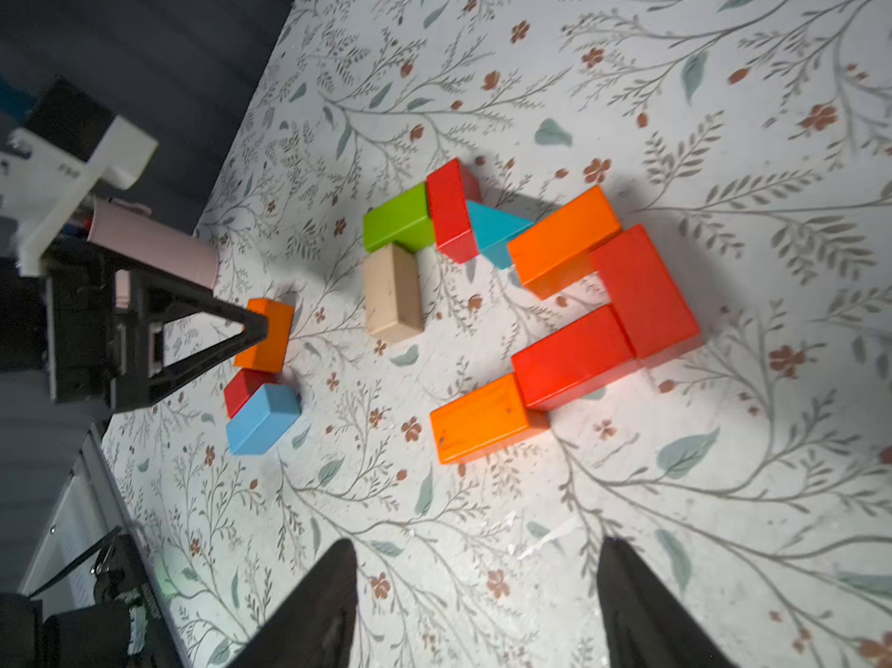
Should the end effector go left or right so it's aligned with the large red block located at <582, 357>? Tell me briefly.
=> Right!
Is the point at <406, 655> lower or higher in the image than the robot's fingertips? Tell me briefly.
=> In the image, the point at <406, 655> appears lower than the robot's fingertips.
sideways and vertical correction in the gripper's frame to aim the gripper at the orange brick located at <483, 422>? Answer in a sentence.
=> You'd move 0.1 cm to the left and 5.1 cm down.
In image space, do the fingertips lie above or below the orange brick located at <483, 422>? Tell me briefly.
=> The fingertips appear below the orange brick located at <483, 422> in the picture.
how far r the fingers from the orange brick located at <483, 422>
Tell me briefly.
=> My estimate: 12.6 cm.
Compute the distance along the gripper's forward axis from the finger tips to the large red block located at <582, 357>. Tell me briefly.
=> 11.3 cm.
